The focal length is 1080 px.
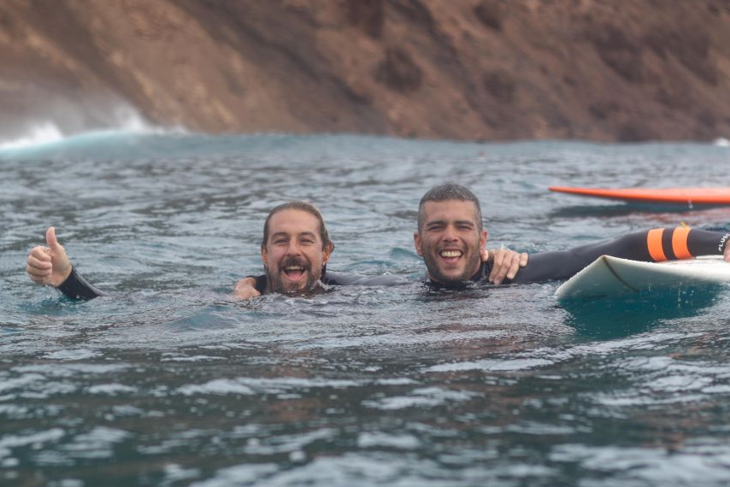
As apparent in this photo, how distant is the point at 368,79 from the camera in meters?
28.9

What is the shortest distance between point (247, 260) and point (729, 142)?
27313 millimetres

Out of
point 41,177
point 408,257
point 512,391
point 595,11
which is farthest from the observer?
point 595,11

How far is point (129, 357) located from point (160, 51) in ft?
71.3

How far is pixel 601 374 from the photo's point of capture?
192 inches

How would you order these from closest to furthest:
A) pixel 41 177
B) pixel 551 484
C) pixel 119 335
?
pixel 551 484
pixel 119 335
pixel 41 177

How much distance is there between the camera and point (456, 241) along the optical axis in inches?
280

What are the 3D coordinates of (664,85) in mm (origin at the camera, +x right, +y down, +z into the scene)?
(9542, -5050, 34352)

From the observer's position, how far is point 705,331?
5804 millimetres

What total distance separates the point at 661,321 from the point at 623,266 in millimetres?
410

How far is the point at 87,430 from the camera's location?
162 inches

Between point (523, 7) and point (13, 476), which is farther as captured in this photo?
point (523, 7)

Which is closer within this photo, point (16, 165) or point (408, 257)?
point (408, 257)

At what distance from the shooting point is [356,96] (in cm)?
2843

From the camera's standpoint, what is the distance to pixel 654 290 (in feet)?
22.0

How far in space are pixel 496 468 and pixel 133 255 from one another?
6.84m

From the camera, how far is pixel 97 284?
8772 mm

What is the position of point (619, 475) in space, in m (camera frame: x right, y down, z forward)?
(0.83, 0.76, 3.52)

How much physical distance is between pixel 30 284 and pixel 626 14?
30166 millimetres

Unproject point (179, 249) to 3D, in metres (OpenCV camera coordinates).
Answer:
(-1.78, 0.05, 10.43)

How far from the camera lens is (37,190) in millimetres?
14588

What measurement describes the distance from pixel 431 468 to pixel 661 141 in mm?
30225

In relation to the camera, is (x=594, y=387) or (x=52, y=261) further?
(x=52, y=261)
